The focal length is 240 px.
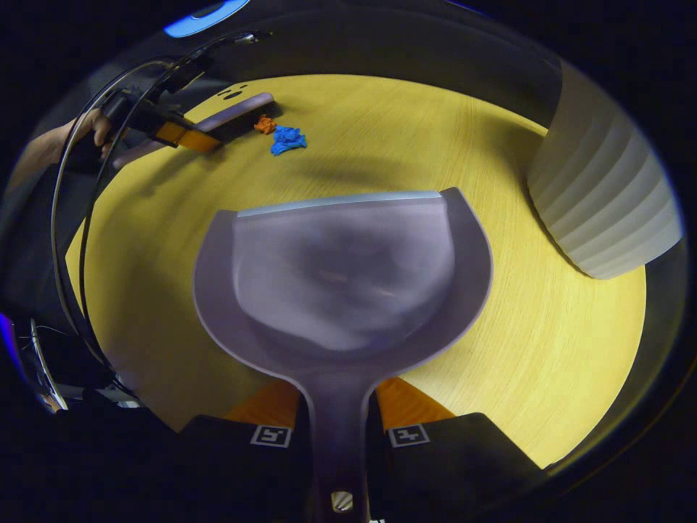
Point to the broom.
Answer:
(234,116)

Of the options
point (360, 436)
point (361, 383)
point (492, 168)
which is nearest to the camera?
point (360, 436)

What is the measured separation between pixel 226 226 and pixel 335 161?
5.15 inches

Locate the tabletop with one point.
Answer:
[547,349]

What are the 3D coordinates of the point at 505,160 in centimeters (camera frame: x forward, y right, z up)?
(20.9, 19.2, 14.0)

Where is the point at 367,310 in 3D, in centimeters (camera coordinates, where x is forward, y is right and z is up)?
(14.9, 1.3, -3.6)

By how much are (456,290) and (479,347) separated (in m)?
0.055

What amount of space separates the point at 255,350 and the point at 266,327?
0.085 feet

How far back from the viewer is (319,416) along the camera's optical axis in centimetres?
8.7

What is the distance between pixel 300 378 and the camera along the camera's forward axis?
10.7 centimetres

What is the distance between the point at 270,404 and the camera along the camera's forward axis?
8.5cm

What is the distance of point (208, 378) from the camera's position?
0.149m

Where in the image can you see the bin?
[605,196]

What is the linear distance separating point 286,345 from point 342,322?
4.1 centimetres

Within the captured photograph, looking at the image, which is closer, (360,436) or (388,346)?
(360,436)

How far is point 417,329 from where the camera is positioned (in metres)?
0.140

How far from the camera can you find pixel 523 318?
0.141m

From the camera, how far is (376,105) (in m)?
0.266

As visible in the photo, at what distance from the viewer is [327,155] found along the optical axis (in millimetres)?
225

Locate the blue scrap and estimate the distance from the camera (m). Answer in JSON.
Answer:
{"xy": [287, 139], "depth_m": 0.224}

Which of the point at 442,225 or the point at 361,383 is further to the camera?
the point at 442,225
